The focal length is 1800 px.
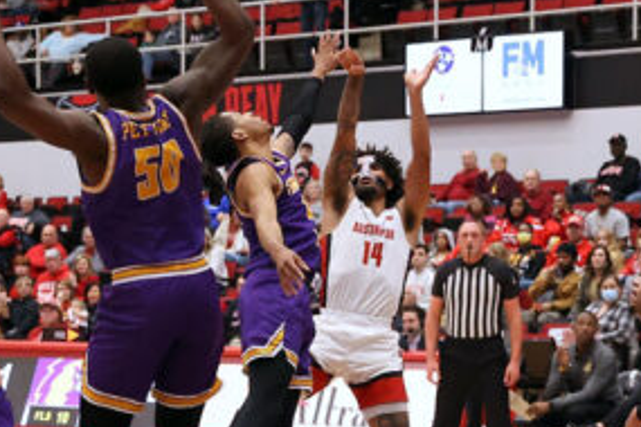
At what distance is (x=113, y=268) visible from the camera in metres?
6.09

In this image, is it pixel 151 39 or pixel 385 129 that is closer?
pixel 385 129

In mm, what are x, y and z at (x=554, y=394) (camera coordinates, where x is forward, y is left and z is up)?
(14571, -1903, -1472)

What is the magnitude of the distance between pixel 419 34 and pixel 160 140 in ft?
51.5

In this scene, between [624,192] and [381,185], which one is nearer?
[381,185]

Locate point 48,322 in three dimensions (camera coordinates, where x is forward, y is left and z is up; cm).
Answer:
(1842, 276, -111)

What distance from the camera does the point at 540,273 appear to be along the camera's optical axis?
16.8m

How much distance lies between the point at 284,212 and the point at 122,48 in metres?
1.47

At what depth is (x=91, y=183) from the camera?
595 centimetres

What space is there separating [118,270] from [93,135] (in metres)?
0.49

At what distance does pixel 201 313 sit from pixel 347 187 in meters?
2.08

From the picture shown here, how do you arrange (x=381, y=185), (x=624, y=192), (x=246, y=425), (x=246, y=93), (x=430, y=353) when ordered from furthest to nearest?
(x=246, y=93)
(x=624, y=192)
(x=430, y=353)
(x=381, y=185)
(x=246, y=425)

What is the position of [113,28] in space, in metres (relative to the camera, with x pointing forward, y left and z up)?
(26.29, 2.98, 2.67)

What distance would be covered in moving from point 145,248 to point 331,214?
2222 mm

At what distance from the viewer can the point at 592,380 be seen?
1415 cm

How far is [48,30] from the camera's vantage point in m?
28.5

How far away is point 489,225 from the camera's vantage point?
17.7 m

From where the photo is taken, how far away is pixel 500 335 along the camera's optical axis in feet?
43.1

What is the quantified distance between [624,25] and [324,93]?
12.7 feet

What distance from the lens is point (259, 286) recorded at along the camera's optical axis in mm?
7377

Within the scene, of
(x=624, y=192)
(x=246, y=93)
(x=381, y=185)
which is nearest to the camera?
(x=381, y=185)

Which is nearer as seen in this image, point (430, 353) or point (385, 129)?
point (430, 353)

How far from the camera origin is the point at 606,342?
1443 centimetres
